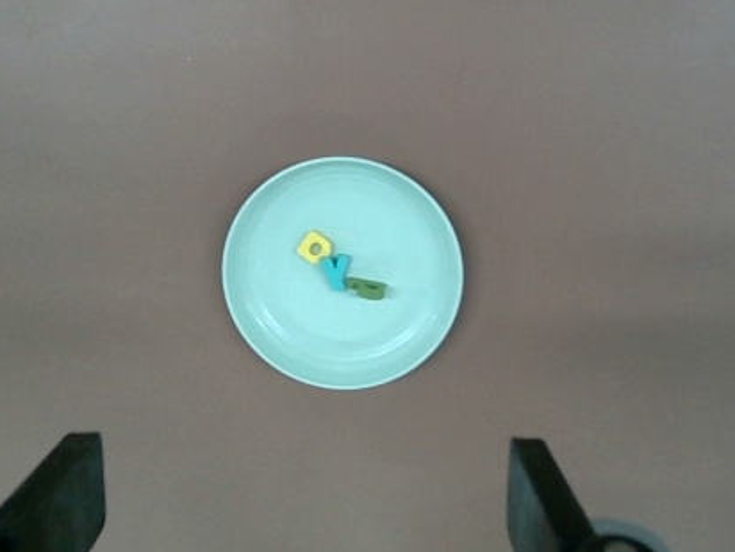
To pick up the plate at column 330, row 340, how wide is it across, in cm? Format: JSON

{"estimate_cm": 19.9}

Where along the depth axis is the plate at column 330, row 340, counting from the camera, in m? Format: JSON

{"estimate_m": 0.603}

